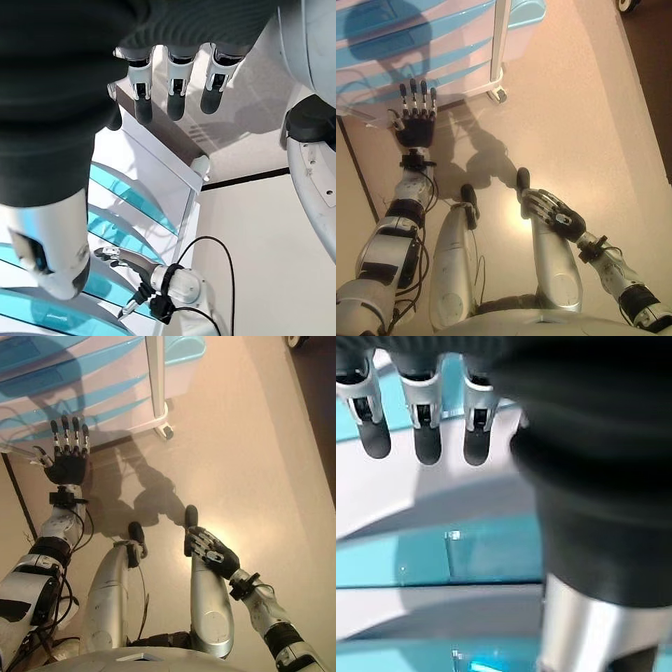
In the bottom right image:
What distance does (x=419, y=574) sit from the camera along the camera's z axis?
0.180 metres

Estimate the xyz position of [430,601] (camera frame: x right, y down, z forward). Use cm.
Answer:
(-4.2, 5.4, 17.7)

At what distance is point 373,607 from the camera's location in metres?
0.183

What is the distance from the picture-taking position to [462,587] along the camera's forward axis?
0.575ft

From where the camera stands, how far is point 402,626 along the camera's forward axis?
17.7cm

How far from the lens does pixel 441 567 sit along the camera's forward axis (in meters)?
0.178

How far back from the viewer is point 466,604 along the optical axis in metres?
0.173

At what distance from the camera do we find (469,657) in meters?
0.165

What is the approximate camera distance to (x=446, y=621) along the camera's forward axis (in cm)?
17.3

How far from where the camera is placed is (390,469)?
7.78 inches

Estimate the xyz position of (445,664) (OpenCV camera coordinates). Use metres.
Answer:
(-0.031, 0.086, 0.167)
